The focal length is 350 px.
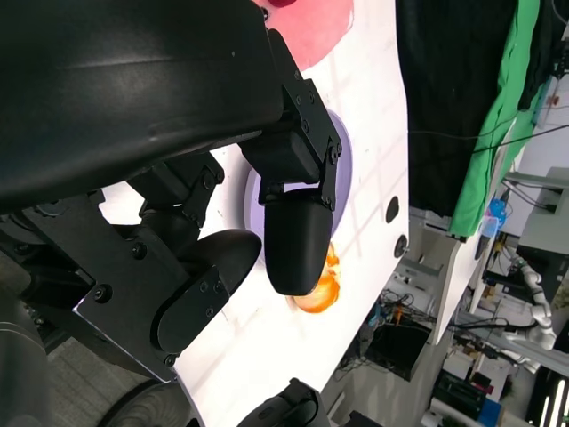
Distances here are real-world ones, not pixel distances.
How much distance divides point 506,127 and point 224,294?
1079mm

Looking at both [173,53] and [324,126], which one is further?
[324,126]

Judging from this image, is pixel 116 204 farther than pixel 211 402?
No

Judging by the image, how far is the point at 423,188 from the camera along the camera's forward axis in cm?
104.2

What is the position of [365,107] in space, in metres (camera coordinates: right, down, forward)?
(0.113, -0.157, 0.520)

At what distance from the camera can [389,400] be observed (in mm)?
4194

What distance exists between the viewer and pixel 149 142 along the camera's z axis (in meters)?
0.06

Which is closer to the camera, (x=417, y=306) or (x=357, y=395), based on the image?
(x=417, y=306)

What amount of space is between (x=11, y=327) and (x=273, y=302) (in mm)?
292

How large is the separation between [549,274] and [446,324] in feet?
4.76

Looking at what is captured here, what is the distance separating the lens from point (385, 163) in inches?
24.91

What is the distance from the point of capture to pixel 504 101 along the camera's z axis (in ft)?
2.75

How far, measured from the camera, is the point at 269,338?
1.564 feet

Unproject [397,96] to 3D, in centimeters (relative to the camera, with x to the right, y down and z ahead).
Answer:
(18.5, -20.0, 59.9)

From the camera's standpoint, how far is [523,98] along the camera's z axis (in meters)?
1.08

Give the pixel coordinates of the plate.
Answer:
(342, 165)

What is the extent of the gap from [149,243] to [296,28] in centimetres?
20.7

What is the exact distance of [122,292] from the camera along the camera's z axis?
0.265 feet
